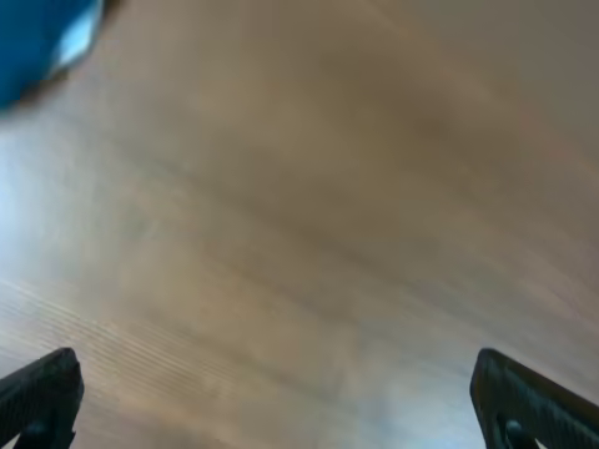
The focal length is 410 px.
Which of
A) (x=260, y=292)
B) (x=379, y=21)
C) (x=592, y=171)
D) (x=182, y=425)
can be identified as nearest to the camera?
(x=182, y=425)

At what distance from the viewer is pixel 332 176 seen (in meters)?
0.297

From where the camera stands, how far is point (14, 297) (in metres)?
0.209

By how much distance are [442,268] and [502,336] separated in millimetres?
75

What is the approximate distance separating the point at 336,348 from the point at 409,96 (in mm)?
211

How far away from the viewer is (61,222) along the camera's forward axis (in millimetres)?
224

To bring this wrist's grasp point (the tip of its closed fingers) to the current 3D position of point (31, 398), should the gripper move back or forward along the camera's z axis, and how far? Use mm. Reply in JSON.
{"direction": "back", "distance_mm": 20}

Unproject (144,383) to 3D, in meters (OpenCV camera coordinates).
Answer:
(-0.088, 0.090, 0.224)

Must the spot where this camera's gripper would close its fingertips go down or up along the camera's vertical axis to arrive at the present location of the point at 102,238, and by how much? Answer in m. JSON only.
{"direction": "up", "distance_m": 0.025}

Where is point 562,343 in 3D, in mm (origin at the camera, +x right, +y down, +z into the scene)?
(222, 101, 350)

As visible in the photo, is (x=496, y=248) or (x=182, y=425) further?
(x=496, y=248)

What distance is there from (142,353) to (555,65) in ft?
1.340

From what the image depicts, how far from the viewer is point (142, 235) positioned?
0.786ft

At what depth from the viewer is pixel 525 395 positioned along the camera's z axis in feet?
0.252

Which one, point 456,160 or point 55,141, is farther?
point 456,160

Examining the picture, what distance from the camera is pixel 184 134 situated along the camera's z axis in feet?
0.857

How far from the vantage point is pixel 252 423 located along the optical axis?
0.797 feet

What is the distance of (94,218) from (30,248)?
3.6 cm

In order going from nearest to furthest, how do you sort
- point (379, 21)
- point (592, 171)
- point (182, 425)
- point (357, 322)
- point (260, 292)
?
point (182, 425)
point (260, 292)
point (357, 322)
point (379, 21)
point (592, 171)

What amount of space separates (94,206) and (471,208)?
28.4cm

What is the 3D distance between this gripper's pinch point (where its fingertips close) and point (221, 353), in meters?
0.161

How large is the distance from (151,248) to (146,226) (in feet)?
0.046

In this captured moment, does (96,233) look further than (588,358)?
No

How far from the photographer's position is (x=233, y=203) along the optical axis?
0.868ft

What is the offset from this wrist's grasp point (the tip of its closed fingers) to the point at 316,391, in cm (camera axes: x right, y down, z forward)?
(1.6, 7.4, 16.7)

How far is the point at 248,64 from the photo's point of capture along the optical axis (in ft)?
0.947

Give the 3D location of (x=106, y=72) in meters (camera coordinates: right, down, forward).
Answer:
(-0.122, -0.096, 0.250)
